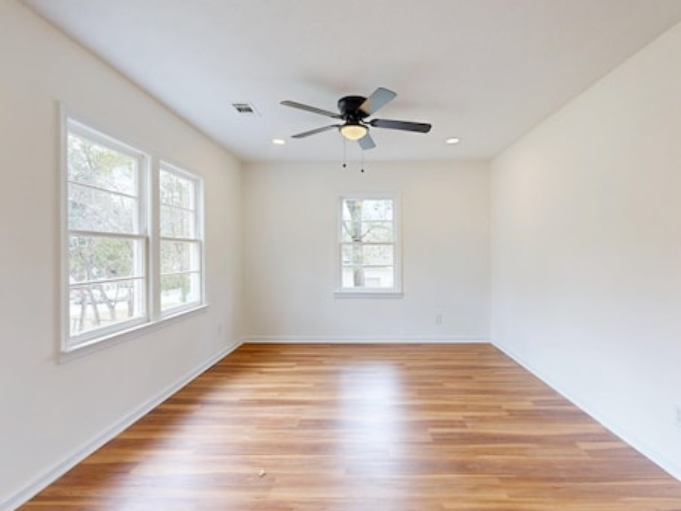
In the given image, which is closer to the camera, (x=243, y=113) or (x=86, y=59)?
(x=86, y=59)

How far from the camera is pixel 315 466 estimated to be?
2.46m

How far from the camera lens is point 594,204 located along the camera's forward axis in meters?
3.01

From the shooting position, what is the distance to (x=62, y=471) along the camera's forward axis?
245 cm

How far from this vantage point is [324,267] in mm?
5788

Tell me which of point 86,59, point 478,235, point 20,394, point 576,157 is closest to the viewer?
point 20,394

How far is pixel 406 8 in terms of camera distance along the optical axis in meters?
2.07

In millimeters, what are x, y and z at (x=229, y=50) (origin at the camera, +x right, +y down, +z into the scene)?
(-685, -1281, 2565)

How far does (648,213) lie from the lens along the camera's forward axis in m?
2.41

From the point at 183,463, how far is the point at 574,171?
3587 mm

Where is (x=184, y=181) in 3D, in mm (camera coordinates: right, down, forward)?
(-1636, -783, 4385)

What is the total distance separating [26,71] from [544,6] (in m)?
2.73

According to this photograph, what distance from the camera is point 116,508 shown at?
2.13 m

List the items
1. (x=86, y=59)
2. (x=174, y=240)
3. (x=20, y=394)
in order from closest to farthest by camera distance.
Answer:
1. (x=20, y=394)
2. (x=86, y=59)
3. (x=174, y=240)

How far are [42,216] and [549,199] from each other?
12.9 feet

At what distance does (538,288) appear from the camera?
13.4 ft

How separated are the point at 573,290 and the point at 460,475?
6.33 feet

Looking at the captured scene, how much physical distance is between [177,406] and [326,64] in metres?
2.92

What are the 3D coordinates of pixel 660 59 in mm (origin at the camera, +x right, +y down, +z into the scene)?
(1884, -1152, 2279)

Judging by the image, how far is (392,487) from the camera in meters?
2.23

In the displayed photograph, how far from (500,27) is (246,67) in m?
1.63

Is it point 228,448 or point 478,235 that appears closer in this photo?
point 228,448
